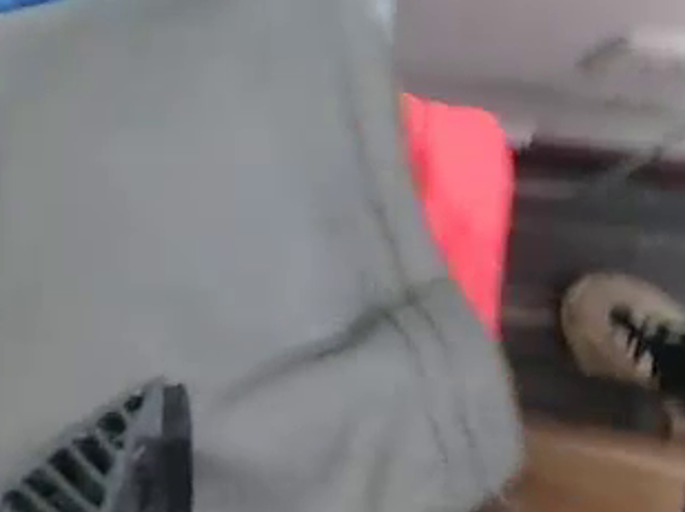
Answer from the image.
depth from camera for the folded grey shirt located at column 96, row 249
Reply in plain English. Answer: In camera coordinates, the folded grey shirt located at column 96, row 249 has a depth of 298 mm.
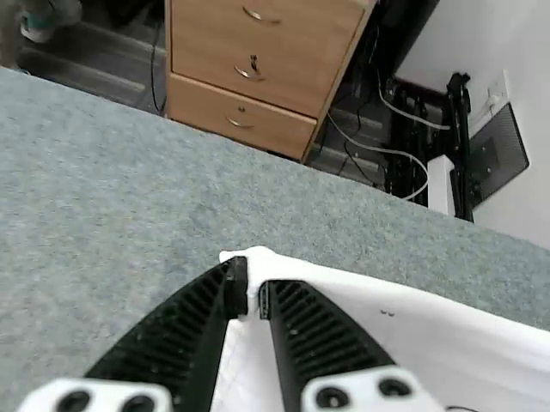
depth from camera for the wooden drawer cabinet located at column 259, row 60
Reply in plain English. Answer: In camera coordinates, the wooden drawer cabinet located at column 259, row 60 has a depth of 1037 mm.
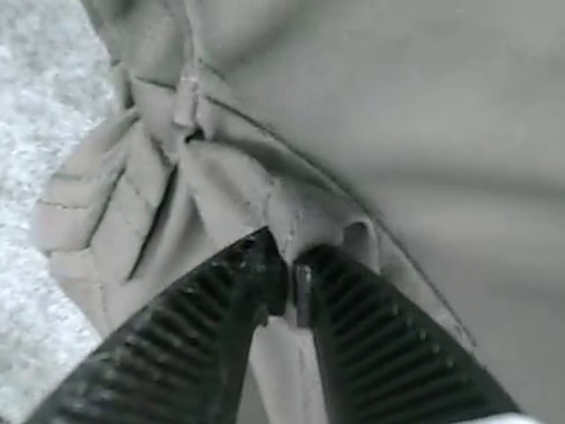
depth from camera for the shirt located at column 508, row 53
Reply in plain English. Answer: In camera coordinates, the shirt located at column 508, row 53 has a depth of 110 mm.
